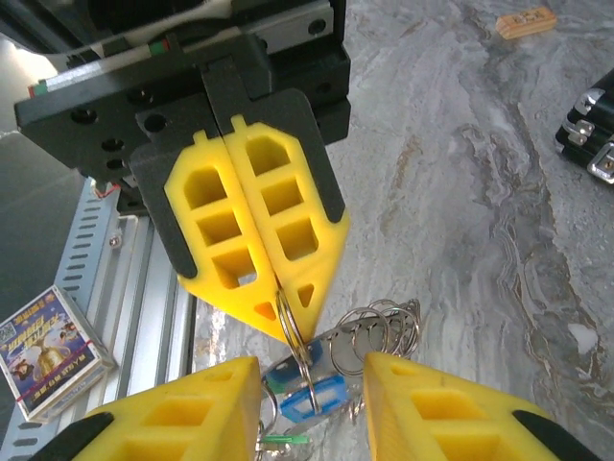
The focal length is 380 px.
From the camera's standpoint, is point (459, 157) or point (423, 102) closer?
point (459, 157)

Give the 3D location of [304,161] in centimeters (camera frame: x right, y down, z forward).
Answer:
(-0.1, -1.9, 10.5)

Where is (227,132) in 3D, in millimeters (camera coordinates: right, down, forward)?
(-22, -27, 104)

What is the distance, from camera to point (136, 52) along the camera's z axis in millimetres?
106

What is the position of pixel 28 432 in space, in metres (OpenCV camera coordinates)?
(-0.206, 0.148, 0.273)

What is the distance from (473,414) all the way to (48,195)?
18.03 inches

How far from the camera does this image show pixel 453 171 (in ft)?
1.179

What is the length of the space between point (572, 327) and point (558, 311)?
14 mm

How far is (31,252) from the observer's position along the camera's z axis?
36.0 centimetres

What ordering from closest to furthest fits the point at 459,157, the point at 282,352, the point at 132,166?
the point at 132,166 < the point at 282,352 < the point at 459,157

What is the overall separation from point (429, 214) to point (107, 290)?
0.294 m

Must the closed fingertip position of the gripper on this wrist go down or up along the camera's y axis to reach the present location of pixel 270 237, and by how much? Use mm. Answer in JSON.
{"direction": "up", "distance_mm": 34}

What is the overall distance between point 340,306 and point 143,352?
0.530 feet

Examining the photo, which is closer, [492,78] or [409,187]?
[409,187]

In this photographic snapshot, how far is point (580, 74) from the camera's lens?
0.412 m

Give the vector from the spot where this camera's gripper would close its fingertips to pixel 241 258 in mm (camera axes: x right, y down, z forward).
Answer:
(-20, -27, 15)

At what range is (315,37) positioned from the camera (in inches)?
4.93

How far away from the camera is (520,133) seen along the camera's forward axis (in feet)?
1.233

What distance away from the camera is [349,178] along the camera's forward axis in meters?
0.368

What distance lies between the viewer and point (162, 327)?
308mm

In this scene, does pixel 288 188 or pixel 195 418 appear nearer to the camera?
pixel 195 418

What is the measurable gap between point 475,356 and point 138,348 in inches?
10.22

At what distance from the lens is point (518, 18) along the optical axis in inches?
17.87

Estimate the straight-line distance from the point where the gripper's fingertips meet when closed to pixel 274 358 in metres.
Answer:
0.202

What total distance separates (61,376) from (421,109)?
0.410 m

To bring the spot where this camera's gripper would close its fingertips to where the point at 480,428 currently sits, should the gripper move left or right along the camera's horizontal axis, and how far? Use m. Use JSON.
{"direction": "right", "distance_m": 0.026}

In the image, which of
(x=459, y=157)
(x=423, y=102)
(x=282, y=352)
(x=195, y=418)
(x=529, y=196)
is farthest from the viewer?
(x=423, y=102)
